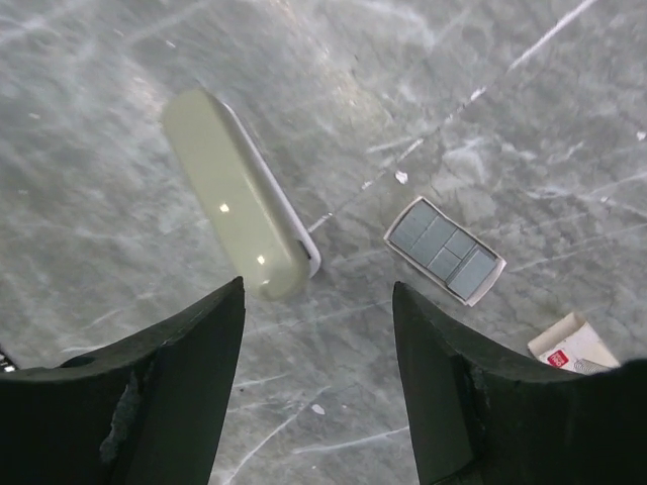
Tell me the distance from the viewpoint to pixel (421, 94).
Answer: About 8.1 inches from the camera.
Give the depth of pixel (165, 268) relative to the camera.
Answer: It's 9.1 inches away.
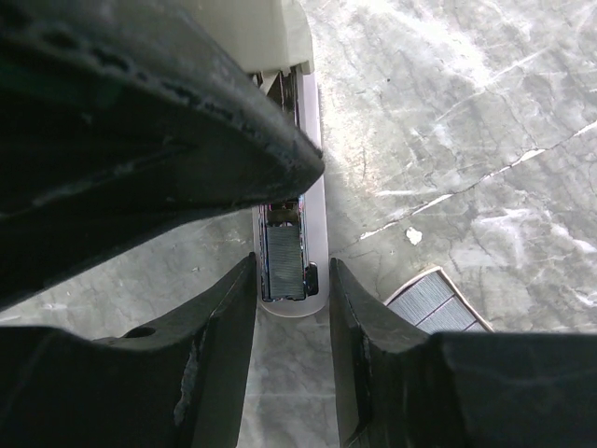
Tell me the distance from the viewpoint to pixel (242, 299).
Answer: About 4.5 inches from the camera.
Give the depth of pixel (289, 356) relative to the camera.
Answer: It's 6.0 inches away.
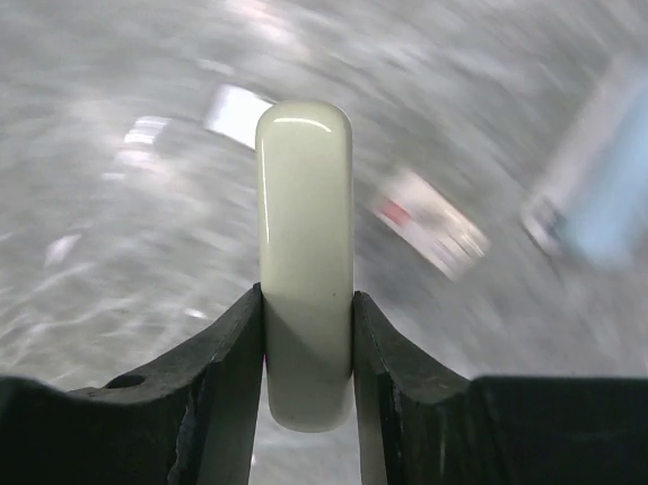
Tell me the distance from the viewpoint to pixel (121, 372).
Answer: About 11.0 inches from the camera.
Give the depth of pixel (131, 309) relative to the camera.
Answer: It's 10.6 inches away.
